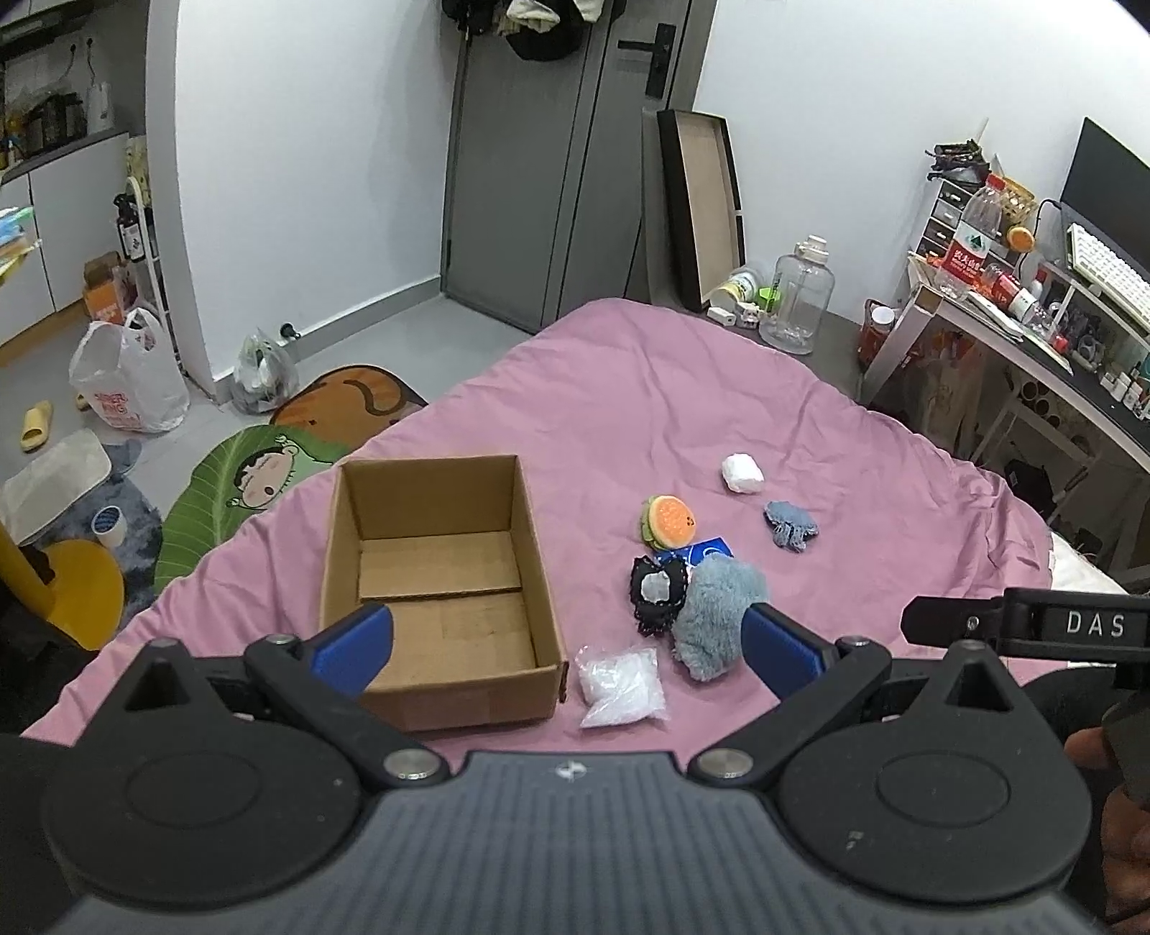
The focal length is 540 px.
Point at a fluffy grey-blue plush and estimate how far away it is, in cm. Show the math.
Pixel: (724, 585)
Edges: (689, 672), (740, 561)
Size in pixels = √((740 − 689)² + (672 − 561)²) = 122 px
Actual size ≈ 9.5 cm
Distance = focal length × actual size / size in pixels = 540 × 9.5 / 122 = 42.0 cm
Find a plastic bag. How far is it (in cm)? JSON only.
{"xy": [620, 686], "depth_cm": 37.5}
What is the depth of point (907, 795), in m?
0.046
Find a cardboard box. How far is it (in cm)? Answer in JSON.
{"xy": [437, 540], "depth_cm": 47.3}
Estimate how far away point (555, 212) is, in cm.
141.8
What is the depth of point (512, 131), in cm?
132.8
